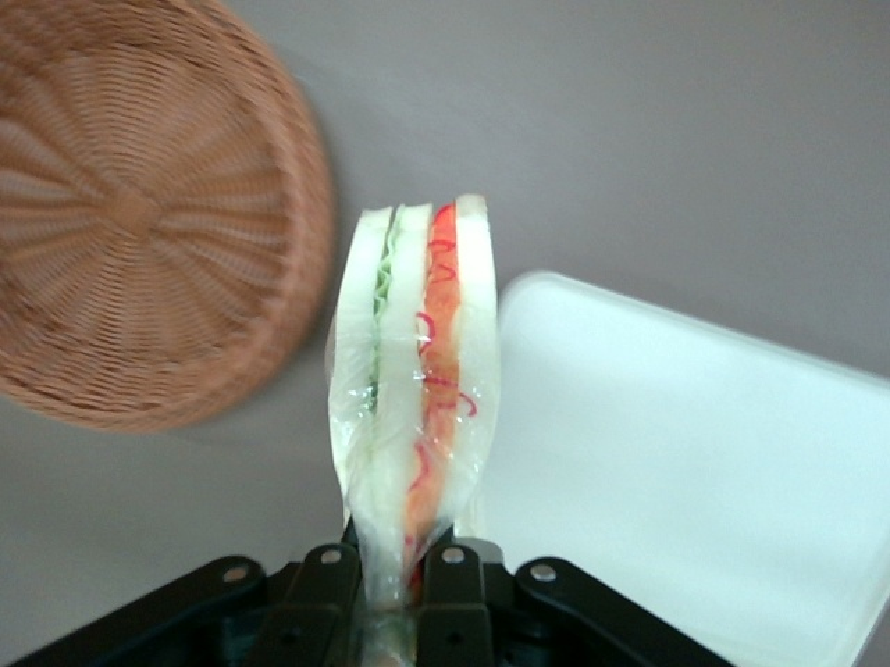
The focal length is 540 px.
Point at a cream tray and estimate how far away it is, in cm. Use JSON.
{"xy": [696, 445], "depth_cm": 42.0}
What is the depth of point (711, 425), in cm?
41.7
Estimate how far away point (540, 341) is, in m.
0.41
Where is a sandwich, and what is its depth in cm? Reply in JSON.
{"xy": [415, 403], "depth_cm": 13.7}
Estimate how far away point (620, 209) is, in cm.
38.9
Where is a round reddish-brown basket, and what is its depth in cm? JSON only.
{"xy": [134, 210], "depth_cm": 37.8}
